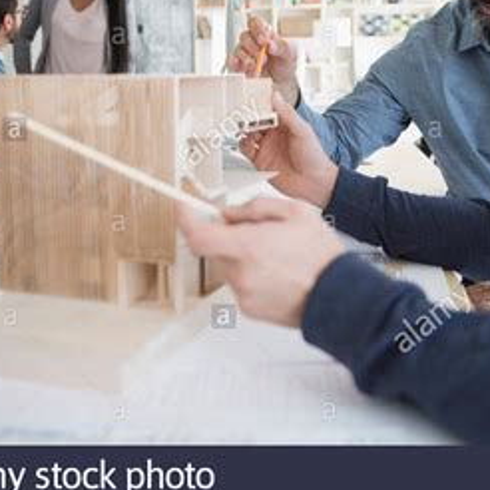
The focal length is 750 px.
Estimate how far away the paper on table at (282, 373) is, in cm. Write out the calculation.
Edges: (115, 438), (451, 442)
Real size ≈ 26.3 cm
Apparent size = √((451 − 115)² + (442 − 438)²) = 336 px
Distance = focal length × real size ÷ apparent size = 750 × 26.3 ÷ 336 = 58.7 cm
